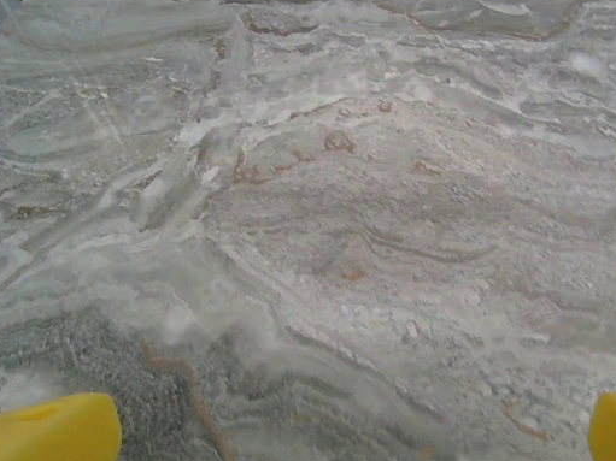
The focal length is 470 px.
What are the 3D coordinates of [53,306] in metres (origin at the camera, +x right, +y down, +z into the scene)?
(-0.096, 0.029, 0.185)

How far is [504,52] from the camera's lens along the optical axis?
256 millimetres

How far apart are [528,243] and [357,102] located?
0.371 ft

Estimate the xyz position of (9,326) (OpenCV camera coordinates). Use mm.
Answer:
(-110, 36, 182)

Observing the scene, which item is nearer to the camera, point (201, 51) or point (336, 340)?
point (336, 340)

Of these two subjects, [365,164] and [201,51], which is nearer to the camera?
[365,164]

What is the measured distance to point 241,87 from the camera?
26.2 centimetres

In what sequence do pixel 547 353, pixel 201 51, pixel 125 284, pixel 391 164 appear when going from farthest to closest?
pixel 201 51
pixel 391 164
pixel 125 284
pixel 547 353

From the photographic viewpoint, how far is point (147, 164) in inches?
9.07

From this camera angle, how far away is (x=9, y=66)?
0.306 m

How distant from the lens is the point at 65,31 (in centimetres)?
32.6

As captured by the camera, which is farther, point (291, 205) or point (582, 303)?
point (291, 205)

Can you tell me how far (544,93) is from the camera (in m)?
0.230

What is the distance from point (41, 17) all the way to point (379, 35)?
0.237m

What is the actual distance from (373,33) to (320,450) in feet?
0.773

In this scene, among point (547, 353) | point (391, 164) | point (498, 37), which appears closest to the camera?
point (547, 353)

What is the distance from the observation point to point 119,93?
0.893ft

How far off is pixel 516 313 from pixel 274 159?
0.125 metres

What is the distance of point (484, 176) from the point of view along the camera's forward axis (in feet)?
0.656

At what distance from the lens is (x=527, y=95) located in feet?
0.755

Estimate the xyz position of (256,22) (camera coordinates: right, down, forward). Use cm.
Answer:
(-3.2, -13.2, 30.6)

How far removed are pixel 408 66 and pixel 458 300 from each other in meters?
0.147

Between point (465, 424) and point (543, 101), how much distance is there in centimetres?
16.6
